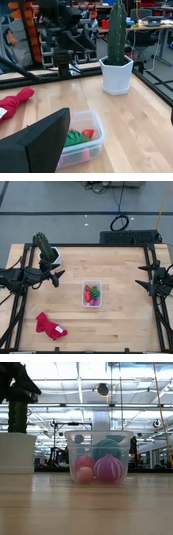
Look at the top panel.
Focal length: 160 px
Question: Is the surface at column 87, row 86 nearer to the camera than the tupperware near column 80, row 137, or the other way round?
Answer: tupperware near column 80, row 137

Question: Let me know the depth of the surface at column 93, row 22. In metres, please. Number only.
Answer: 2.273

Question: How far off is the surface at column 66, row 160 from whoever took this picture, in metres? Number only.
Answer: 0.380

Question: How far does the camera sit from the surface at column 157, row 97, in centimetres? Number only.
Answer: 62.5

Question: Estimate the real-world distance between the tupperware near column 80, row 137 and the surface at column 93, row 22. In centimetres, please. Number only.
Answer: 214.3

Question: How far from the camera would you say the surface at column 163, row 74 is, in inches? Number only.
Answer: 105.3

